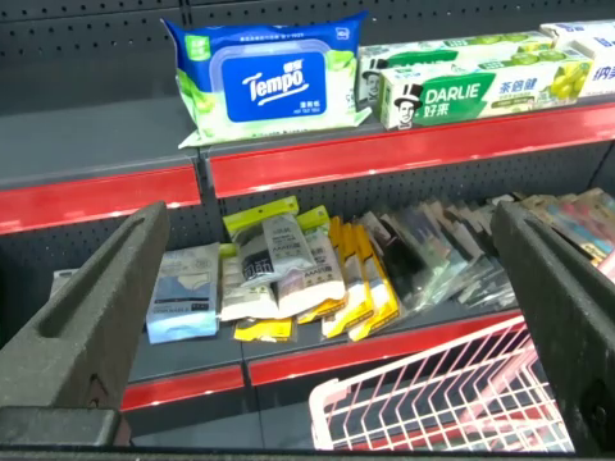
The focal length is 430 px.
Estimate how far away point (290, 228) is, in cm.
80.1
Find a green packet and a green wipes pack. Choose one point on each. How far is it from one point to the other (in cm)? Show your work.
Green packet: at (438, 94), depth ~ 41.2 cm
Green wipes pack: at (267, 76), depth ~ 38.9 cm
Gap in the image plane ~ 16.6 cm
Depth gap = 41.2 - 38.9 = 2.3 cm
Straight-line distance = sqrt(gap in the image plane**2 + depth gap**2) = sqrt(16.6**2 + 2.3**2) = 16.8 cm
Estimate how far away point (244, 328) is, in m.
0.753
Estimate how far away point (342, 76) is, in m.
0.401
